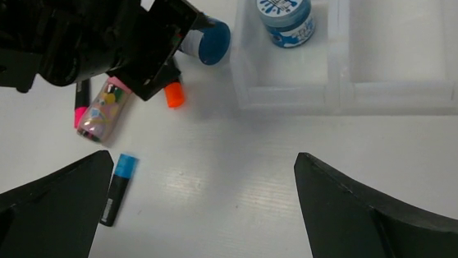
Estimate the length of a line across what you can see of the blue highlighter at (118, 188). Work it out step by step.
Physical size ≈ 10.3 cm
Edges: (106, 225), (129, 155)
Apparent size = √((129 − 106)² + (225 − 155)²) = 74 px
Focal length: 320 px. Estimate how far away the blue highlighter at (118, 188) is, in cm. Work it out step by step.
Depth = focal length × physical size / apparent size = 320 × 10.3 / 74 = 44.5 cm
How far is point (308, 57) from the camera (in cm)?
42.3
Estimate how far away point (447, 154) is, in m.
0.328
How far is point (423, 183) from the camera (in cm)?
32.9
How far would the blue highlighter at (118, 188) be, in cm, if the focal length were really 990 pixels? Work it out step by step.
Depth = focal length × physical size / apparent size = 990 × 10.3 / 74 = 137.8 cm
